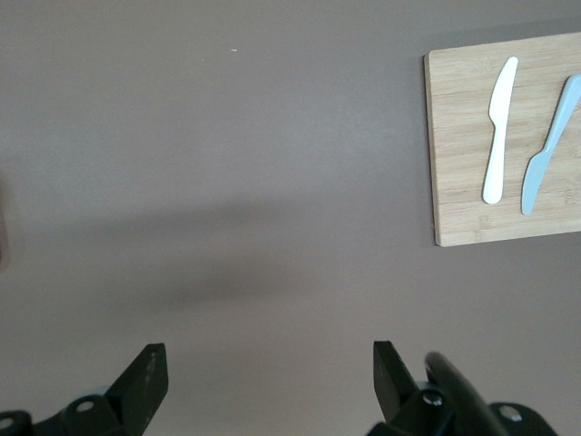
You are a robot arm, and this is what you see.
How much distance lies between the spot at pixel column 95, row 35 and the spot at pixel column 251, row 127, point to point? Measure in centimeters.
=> approx. 21.2 cm
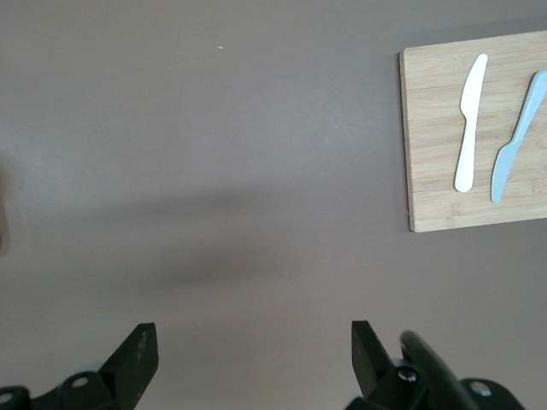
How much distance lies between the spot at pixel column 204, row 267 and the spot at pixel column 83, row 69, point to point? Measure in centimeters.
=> approx. 30.2 cm
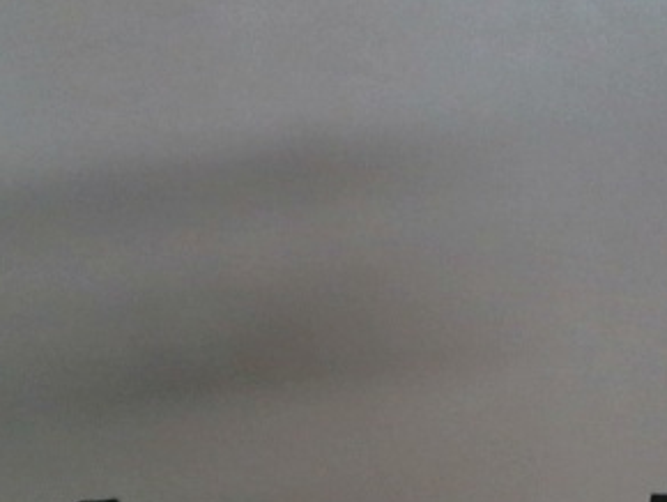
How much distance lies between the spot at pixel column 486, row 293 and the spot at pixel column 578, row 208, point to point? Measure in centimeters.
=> approx. 6.4 cm
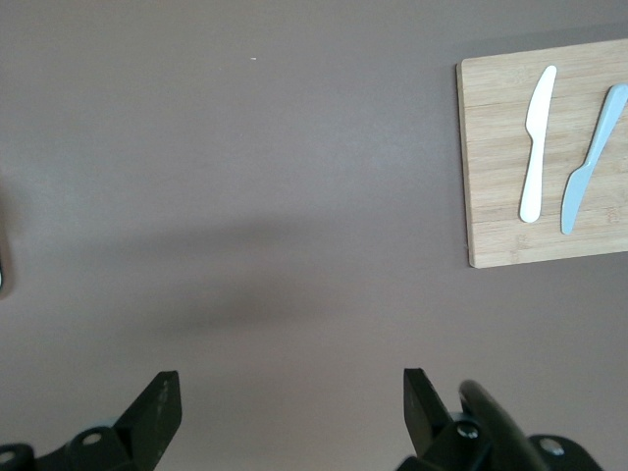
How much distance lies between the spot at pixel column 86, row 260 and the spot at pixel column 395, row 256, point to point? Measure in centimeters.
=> approx. 37.1 cm
